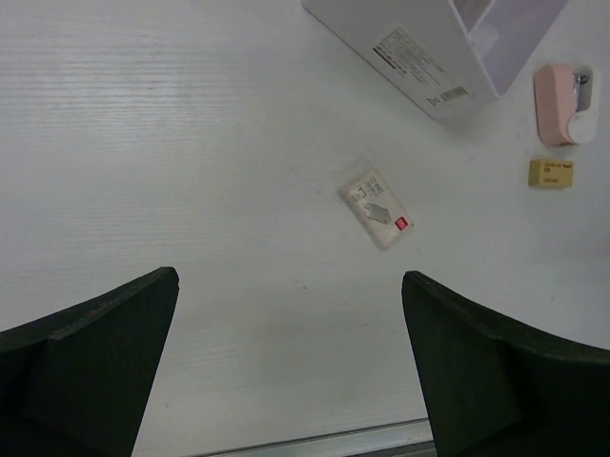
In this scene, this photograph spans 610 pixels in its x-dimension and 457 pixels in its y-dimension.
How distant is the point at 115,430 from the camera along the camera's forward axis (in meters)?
0.102

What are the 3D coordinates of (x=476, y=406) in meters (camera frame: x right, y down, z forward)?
(0.041, 0.040, 0.086)

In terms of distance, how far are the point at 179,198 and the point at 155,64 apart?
9.1 centimetres

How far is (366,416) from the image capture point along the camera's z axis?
301mm

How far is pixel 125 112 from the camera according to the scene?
247 mm

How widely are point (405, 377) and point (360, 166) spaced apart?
0.176 m

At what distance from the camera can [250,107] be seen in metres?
0.263

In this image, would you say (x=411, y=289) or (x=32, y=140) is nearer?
(x=411, y=289)

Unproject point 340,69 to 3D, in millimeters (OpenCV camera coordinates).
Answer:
(29, -122, 274)

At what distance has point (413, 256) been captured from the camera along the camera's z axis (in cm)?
29.7

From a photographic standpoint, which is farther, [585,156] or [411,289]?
[585,156]

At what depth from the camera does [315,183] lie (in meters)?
0.276

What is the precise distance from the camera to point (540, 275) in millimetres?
324

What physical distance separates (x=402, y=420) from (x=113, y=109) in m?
0.323

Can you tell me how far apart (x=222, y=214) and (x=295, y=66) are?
0.119m

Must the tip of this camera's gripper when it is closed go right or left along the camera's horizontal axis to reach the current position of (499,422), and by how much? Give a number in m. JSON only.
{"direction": "right", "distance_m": 0.046}

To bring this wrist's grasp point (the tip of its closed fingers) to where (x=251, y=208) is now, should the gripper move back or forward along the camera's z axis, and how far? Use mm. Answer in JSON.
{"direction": "forward", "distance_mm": 119}

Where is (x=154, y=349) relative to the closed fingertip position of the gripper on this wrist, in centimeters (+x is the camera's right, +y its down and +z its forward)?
(-4.5, 2.3, -2.1)

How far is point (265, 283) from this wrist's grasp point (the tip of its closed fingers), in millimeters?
128

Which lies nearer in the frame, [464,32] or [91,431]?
[91,431]

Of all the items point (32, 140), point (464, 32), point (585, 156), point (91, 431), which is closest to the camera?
point (91, 431)

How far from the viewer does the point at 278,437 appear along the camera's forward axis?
28.7 cm

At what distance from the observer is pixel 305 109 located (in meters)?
0.271

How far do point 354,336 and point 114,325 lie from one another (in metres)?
0.220

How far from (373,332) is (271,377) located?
0.284 feet

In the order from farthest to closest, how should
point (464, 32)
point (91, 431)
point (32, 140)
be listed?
1. point (32, 140)
2. point (464, 32)
3. point (91, 431)

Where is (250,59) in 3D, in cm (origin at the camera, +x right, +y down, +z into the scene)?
(-3.6, -12.3, 26.0)
